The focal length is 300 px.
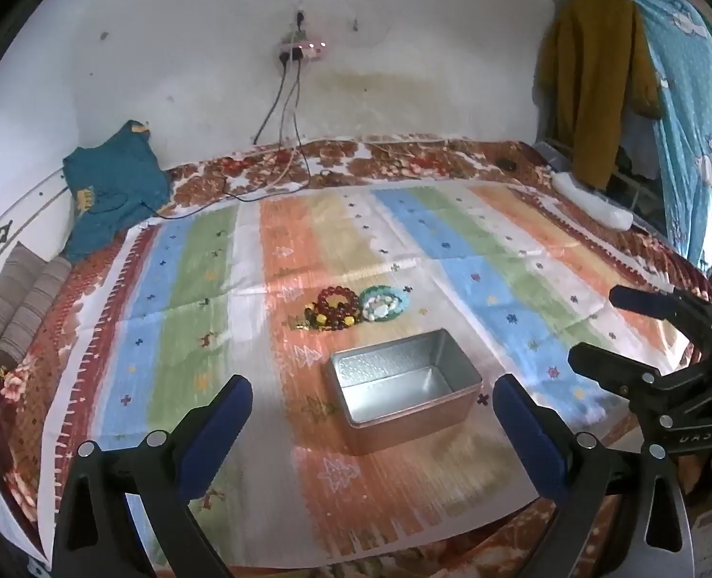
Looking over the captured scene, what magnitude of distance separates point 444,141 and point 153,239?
1.140 metres

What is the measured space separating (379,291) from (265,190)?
0.554 metres

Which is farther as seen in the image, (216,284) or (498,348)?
(216,284)

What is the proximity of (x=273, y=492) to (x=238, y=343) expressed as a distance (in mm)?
219

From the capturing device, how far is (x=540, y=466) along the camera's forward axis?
6.2 centimetres

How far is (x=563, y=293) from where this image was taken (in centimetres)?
49.4

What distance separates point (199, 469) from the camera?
6.5 centimetres

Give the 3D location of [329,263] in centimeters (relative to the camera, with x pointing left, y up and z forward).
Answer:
(4.9, 4.8, 55.1)

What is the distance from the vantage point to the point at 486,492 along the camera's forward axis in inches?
8.56

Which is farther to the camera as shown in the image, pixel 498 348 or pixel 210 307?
pixel 210 307

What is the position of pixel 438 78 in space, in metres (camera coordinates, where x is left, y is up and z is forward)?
(-0.328, 0.884, 0.969)

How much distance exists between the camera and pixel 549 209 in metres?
0.840

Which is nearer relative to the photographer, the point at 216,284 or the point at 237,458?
the point at 237,458

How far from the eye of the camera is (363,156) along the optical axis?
1003 millimetres

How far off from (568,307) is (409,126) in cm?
98.1

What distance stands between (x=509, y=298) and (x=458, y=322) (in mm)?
137

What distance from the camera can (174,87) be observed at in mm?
759

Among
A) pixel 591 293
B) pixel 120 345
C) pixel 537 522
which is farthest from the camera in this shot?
pixel 591 293

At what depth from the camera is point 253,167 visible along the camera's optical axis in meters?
0.933

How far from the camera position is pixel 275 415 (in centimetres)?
30.3

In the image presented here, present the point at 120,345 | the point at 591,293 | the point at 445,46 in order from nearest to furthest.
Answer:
the point at 120,345
the point at 591,293
the point at 445,46

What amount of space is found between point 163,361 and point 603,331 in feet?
2.431

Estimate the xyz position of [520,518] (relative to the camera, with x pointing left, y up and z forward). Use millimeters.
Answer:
(-153, -219, 184)
